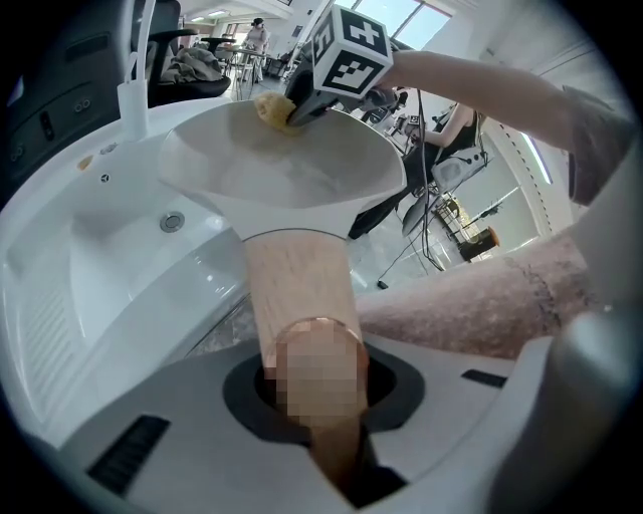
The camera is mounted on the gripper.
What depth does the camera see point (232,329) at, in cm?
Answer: 71.0 centimetres
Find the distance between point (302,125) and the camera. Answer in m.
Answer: 0.227 metres
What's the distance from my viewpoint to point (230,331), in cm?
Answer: 70.0 centimetres
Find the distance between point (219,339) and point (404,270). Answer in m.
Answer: 1.862 metres
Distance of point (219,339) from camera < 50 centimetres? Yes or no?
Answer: No
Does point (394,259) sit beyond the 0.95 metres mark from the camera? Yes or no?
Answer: Yes
